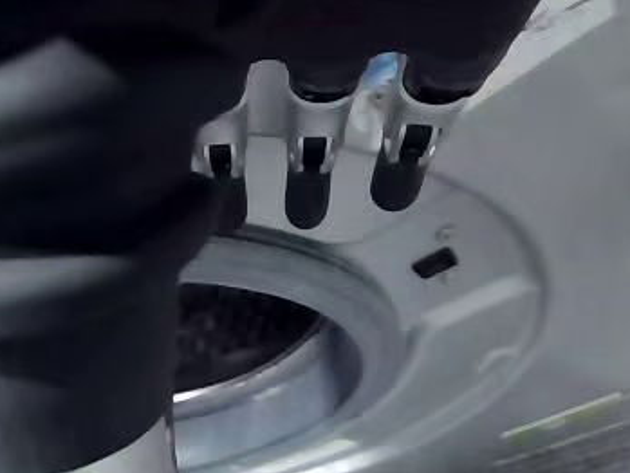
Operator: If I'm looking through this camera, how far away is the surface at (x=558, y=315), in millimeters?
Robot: It's 314 millimeters away.
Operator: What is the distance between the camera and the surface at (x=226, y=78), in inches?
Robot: Estimated at 2.5 inches.
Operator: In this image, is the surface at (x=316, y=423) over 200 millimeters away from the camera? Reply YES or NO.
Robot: YES
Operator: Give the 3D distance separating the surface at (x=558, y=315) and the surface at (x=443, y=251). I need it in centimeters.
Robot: approx 10.2 centimeters
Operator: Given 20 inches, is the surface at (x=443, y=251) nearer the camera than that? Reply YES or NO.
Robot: YES
